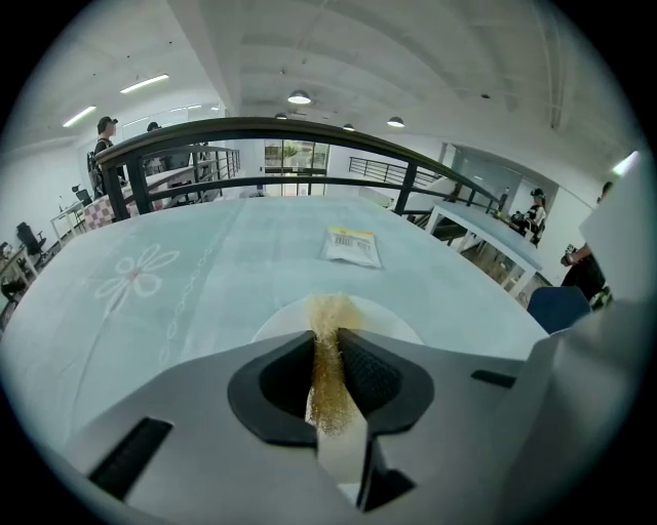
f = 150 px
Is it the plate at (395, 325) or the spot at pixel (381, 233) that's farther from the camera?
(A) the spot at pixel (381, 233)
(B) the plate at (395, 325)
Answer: (A)
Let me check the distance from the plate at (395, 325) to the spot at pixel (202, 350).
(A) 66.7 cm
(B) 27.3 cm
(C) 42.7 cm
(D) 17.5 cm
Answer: (D)
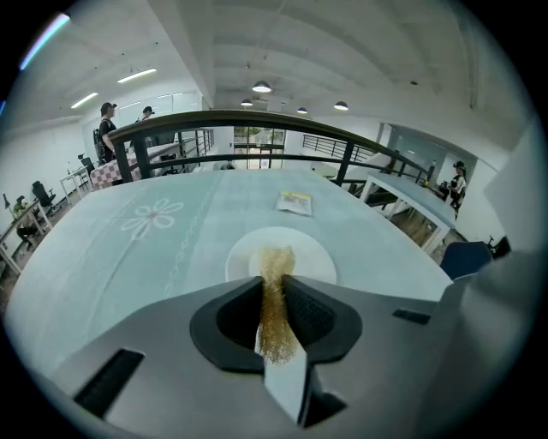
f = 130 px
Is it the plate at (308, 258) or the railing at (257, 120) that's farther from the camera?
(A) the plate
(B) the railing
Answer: (B)
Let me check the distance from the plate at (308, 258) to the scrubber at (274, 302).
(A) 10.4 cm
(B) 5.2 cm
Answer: (A)
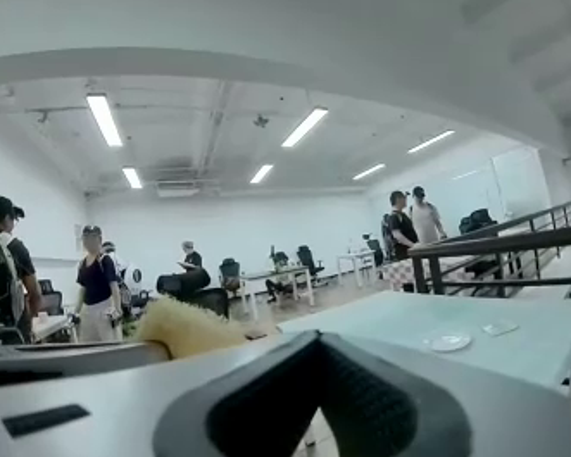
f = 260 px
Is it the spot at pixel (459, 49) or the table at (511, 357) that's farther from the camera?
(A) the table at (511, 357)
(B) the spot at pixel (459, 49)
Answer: (B)
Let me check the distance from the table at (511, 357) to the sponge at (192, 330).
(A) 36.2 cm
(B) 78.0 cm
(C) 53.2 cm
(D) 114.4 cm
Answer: (B)
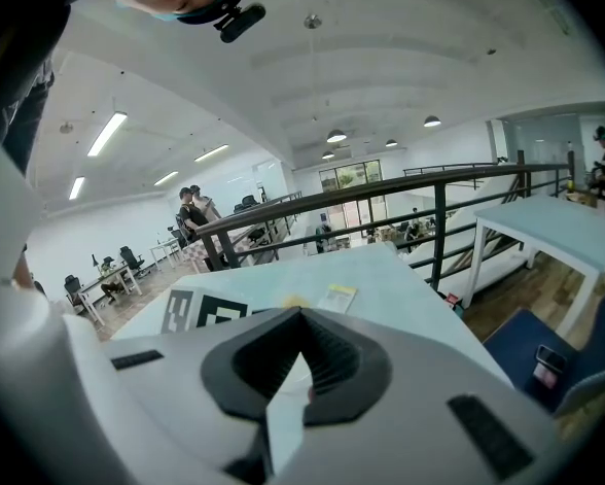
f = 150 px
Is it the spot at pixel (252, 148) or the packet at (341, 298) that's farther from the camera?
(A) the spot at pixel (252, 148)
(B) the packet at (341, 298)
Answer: (A)
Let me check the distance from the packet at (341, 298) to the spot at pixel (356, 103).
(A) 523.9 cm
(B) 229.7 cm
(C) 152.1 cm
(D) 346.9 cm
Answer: (A)
